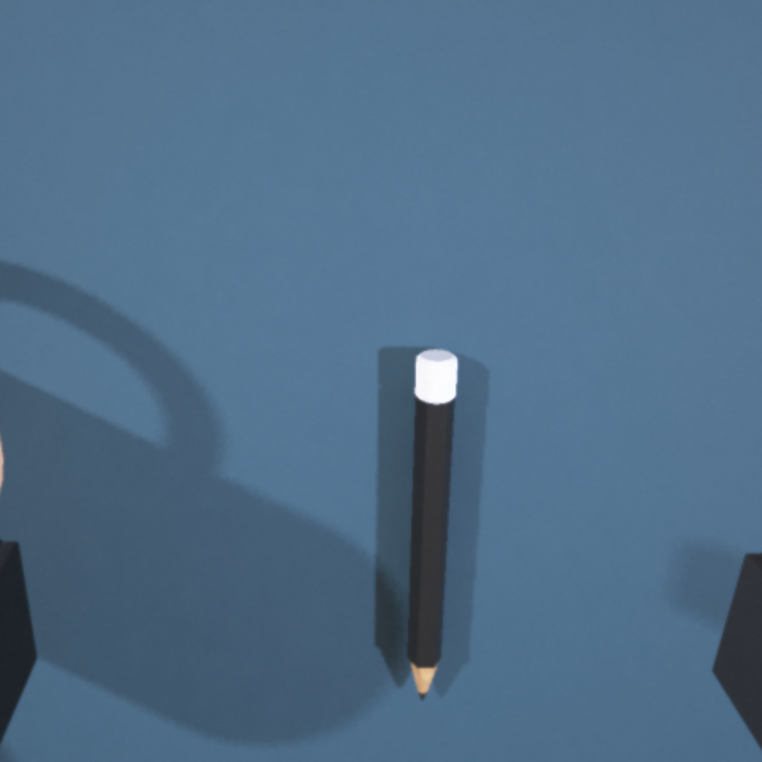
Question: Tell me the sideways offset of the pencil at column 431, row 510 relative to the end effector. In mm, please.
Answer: 26 millimetres right, approximately.

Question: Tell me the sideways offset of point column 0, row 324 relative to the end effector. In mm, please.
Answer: 92 millimetres left, approximately.

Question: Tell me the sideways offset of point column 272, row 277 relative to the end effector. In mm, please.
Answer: 18 millimetres left, approximately.

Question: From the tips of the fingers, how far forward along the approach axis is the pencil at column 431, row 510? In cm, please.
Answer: Roughly 10.3 centimetres.

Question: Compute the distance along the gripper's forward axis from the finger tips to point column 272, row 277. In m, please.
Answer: 0.114 metres ahead.

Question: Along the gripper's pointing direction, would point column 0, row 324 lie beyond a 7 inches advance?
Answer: no

